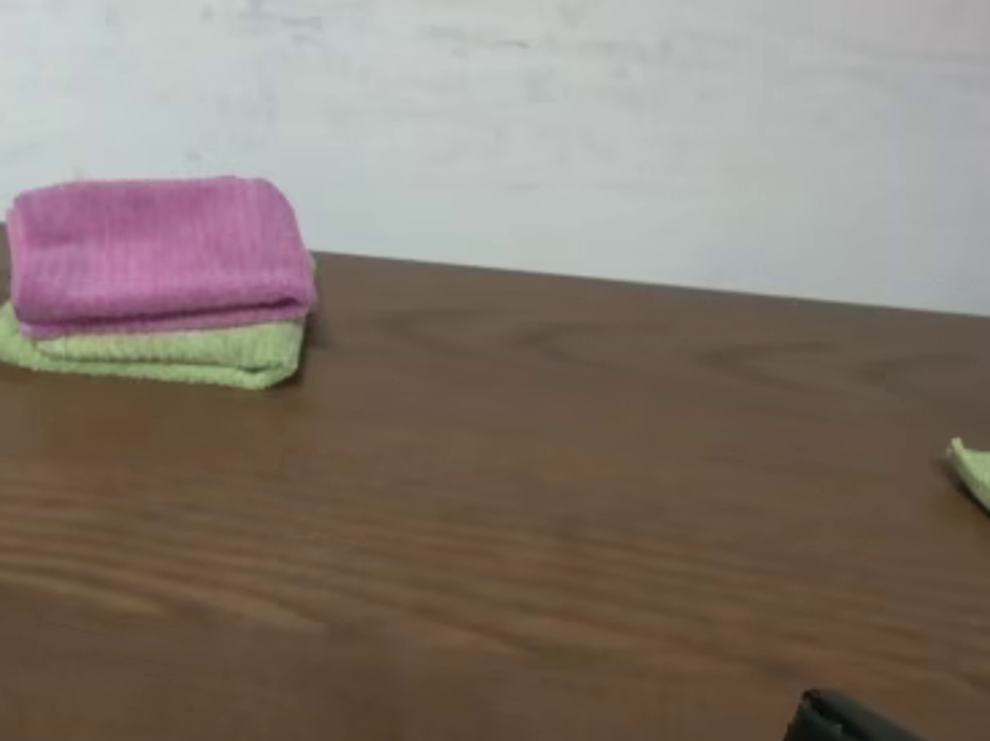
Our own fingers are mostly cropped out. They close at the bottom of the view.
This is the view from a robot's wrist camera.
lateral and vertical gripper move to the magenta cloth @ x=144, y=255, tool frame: Left by 12.1 centimetres / down by 5.6 centimetres.
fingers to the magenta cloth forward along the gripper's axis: 38.6 centimetres.
